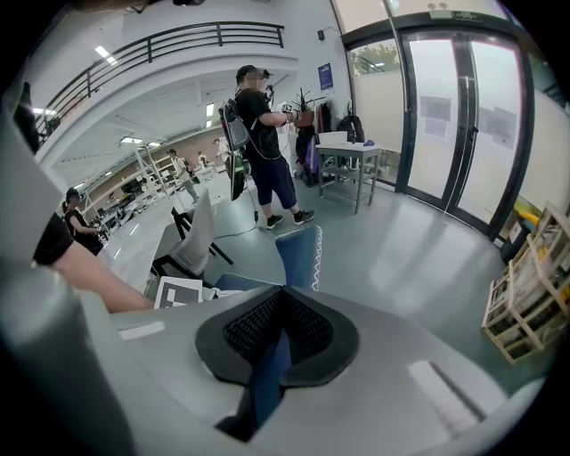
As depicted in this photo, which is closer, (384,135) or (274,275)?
(274,275)

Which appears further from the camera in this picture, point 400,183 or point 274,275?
point 400,183

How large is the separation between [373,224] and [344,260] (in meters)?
0.635

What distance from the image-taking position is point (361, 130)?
62.49 inches

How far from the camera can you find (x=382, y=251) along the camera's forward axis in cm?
106.5

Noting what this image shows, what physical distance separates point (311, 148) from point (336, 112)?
0.724 metres

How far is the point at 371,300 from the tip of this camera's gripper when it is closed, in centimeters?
103.1

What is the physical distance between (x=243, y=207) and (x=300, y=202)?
3.268ft

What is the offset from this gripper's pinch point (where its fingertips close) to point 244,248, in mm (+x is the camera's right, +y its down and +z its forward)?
(-432, 217, 1346)

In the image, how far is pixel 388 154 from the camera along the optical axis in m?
1.747

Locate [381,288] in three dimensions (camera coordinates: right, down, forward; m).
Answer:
(0.724, 0.479, 0.819)

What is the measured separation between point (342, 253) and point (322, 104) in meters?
2.333

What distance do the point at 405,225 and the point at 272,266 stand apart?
153.5 cm

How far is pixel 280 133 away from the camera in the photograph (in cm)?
288.8

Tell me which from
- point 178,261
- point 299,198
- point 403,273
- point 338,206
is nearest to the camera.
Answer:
point 178,261

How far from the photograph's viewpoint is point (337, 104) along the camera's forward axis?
161.5cm

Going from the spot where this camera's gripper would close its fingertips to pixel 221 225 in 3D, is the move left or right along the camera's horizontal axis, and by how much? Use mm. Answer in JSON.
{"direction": "left", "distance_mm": 941}

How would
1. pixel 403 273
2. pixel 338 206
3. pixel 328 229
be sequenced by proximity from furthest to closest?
1. pixel 338 206
2. pixel 328 229
3. pixel 403 273

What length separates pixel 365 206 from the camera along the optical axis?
5.473 ft

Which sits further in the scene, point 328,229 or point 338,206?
point 338,206

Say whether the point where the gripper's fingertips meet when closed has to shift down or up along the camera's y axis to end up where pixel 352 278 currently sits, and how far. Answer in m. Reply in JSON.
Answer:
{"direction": "down", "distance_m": 0.373}

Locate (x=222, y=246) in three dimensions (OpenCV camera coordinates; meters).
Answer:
(-0.749, 0.273, 1.539)

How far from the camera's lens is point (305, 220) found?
1.582 meters

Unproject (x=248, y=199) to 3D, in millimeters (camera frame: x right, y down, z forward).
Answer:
(-673, -458, 2519)

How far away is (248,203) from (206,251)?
183.2 cm

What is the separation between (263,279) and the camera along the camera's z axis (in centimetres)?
108.7

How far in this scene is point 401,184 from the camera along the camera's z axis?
1.720 metres
